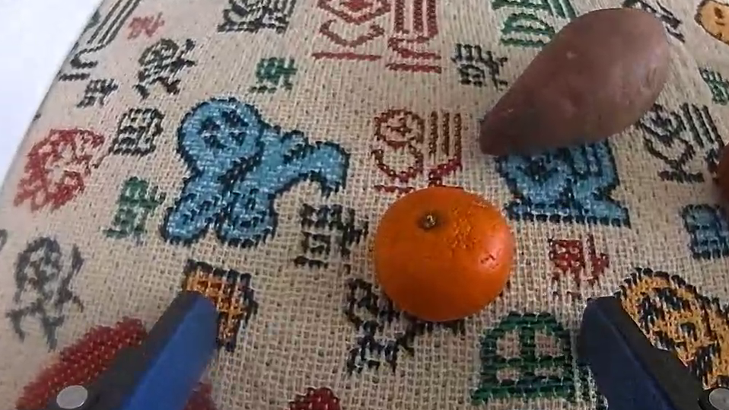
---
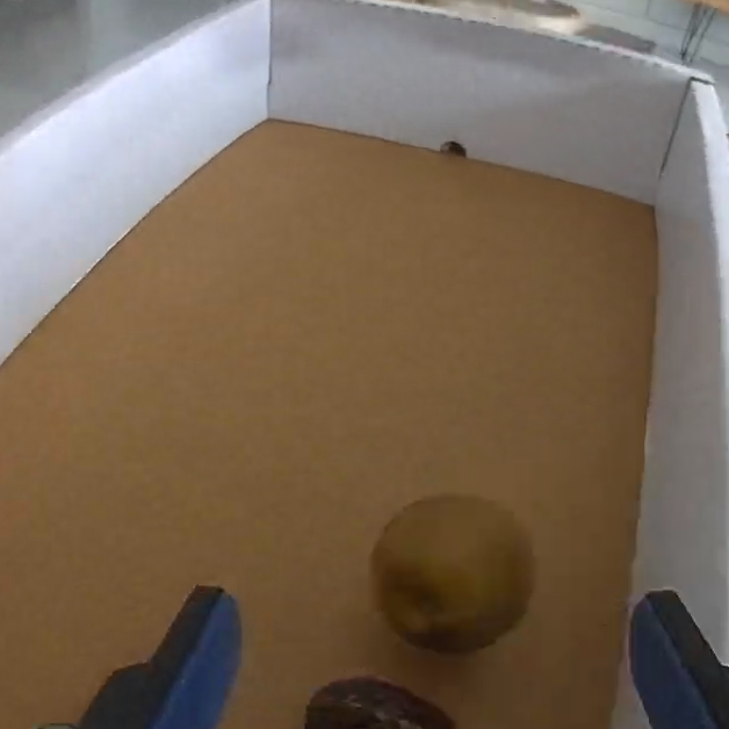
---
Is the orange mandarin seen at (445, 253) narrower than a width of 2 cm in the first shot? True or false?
false

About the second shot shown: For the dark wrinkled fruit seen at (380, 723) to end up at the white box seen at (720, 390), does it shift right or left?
right

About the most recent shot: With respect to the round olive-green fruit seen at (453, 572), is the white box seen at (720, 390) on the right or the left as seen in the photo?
right

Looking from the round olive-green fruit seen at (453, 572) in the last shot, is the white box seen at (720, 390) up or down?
up

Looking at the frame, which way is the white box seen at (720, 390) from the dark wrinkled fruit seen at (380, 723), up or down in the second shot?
up

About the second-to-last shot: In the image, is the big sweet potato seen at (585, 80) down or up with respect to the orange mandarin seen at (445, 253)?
up

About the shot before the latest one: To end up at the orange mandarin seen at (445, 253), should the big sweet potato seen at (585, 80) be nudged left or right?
left

